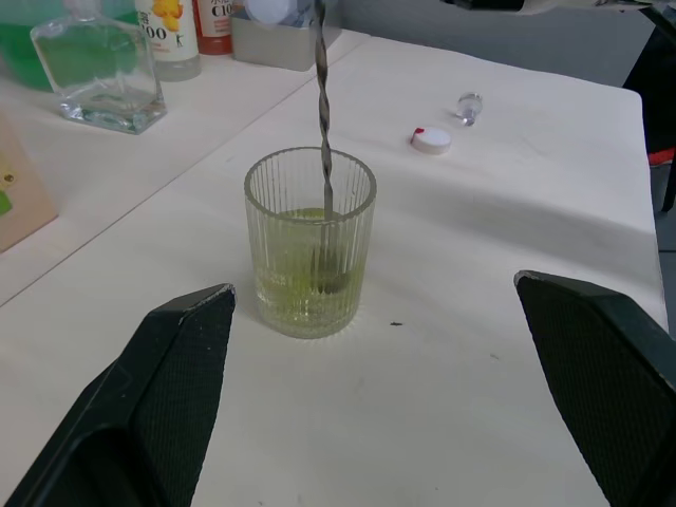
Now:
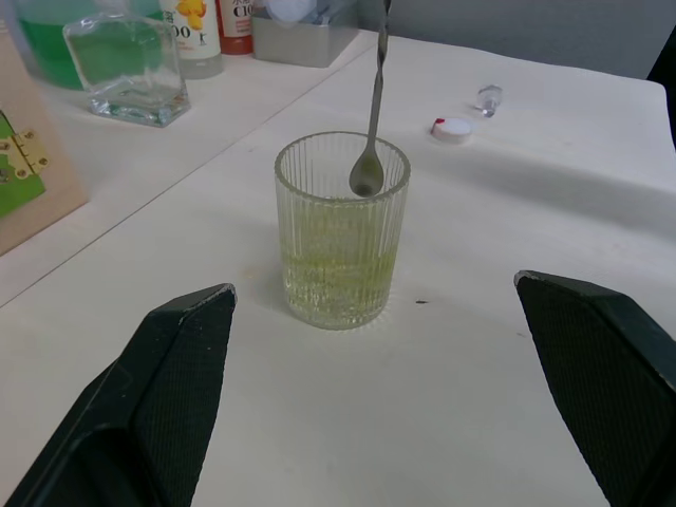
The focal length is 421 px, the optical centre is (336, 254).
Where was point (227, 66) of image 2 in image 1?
[206, 66]
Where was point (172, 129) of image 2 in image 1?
[147, 136]
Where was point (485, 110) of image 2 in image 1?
[465, 118]
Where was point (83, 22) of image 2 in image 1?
[52, 25]
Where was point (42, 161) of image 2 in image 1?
[8, 177]
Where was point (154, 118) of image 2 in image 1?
[129, 125]
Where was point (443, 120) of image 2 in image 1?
[422, 130]
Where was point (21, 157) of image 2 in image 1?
out of view
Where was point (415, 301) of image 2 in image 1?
[390, 323]
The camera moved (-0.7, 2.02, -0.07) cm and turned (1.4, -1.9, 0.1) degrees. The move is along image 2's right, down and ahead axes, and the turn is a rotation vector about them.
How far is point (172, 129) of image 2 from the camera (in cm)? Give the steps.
Match in image 1: (147, 136)
Lens distortion: small
With the camera's turn undone = (147, 136) rotated by (-1.4, 1.9, -0.1) degrees = (164, 149)
Disparity in y = 149 - 129 = 20 px
Pixels from centre = 149 - 254 = -105 px
Depth = (focal length * move down - pixels from centre * move ahead) / disparity = (421 * 2.02 - (-105) * (-0.07)) / 20 = (850.42 - 7.35) / 20 = 843.07 / 20 = 42.2 cm
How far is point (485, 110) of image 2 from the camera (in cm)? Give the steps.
Match in image 1: (465, 118)
Lens distortion: small
With the camera's turn undone = (465, 118) rotated by (-1.4, 1.9, -0.1) degrees = (479, 128)
Disparity in y = 128 - 110 = 18 px
Pixels from centre = 128 - 254 = -126 px
Depth = (focal length * move down - pixels from centre * move ahead) / disparity = (421 * 2.02 - (-126) * (-0.07)) / 18 = (850.42 - 8.82) / 18 = 841.6 / 18 = 46.8 cm
